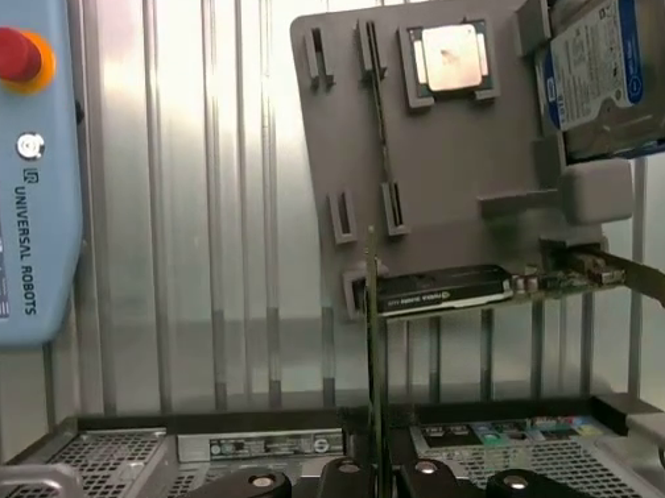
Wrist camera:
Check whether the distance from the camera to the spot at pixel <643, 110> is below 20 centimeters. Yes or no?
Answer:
No.
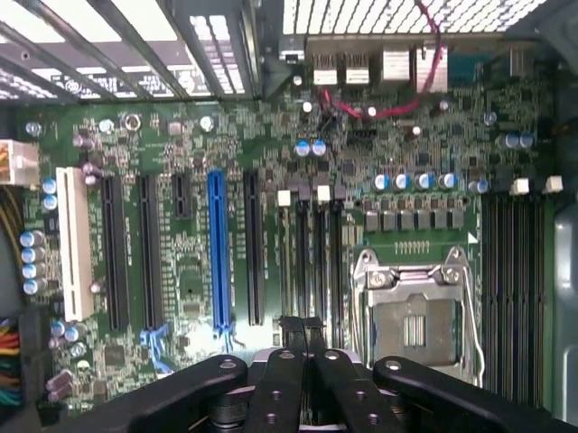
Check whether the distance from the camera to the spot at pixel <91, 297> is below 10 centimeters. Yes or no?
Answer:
No.
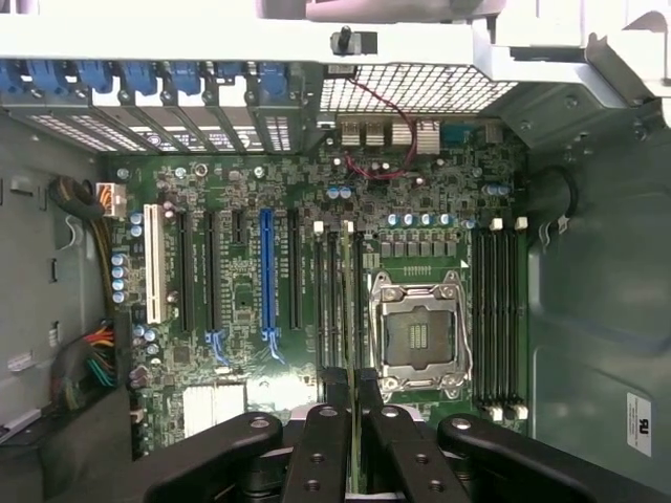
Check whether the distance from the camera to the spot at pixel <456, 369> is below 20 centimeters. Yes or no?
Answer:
No.
